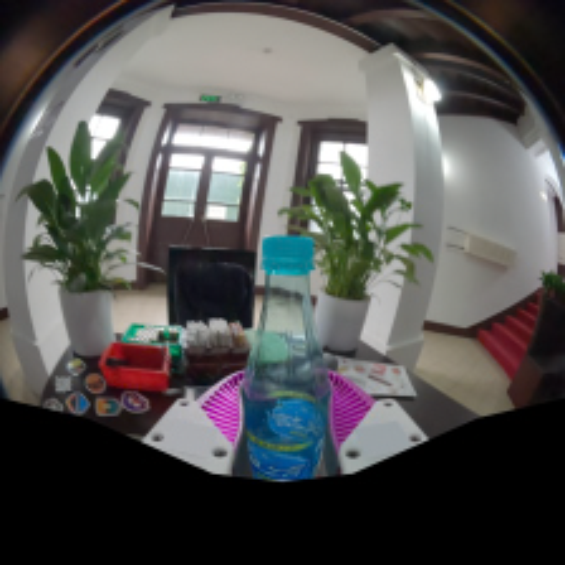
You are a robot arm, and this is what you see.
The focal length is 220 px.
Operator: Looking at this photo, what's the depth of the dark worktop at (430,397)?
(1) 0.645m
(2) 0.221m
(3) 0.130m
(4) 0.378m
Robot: 4
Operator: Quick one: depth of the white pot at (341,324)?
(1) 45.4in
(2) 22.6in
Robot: 2
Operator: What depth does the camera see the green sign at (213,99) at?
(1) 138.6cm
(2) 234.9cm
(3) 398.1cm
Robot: 2
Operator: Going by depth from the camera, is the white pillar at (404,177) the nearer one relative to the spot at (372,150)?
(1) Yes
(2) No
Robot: 1
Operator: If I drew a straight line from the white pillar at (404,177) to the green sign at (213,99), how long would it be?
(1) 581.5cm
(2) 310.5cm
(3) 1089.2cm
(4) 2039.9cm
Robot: 2
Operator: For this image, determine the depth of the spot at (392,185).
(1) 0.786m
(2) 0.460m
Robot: 2
